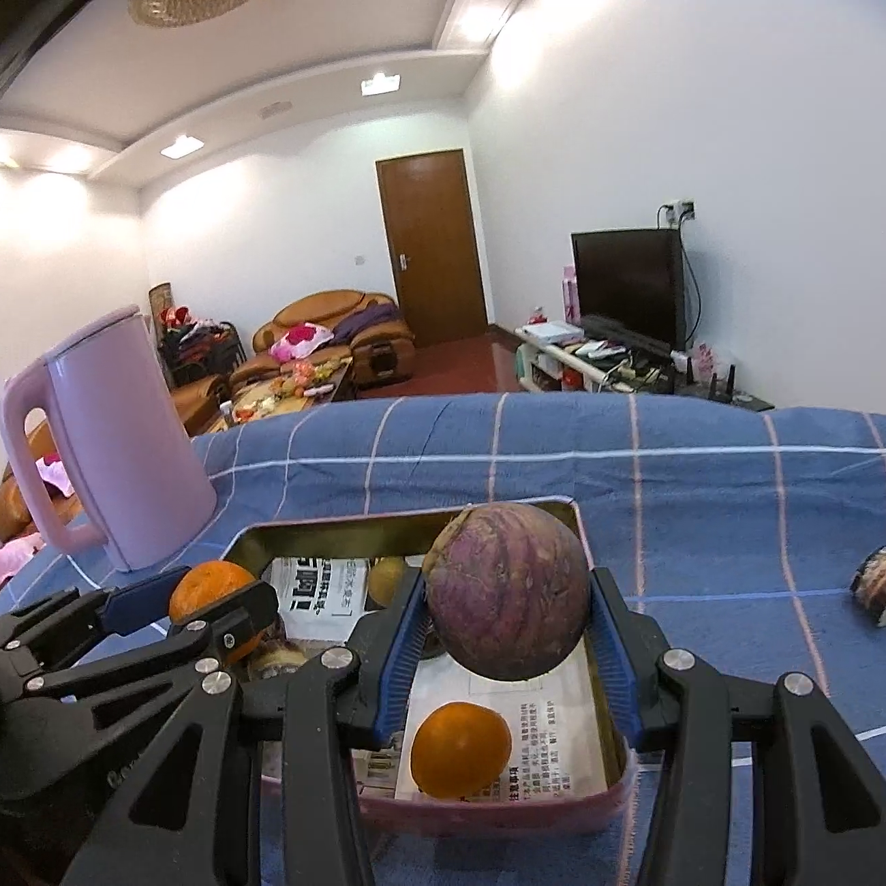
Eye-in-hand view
Operator: Given the dark television at (629, 272) and the purple-brown round fruit at (508, 573), return the one closer to the camera.
Robot: purple-brown round fruit
Operator: Estimate the true distance between the purple-brown round fruit at (508, 573) and the dark television at (629, 272). Use meters. No need to be exact. Digits only.
Robot: 1.66
Operator: Do you know how wide the purple-brown round fruit at (508, 573) is in meters? No need to be exact. Digits only.
Robot: 0.04
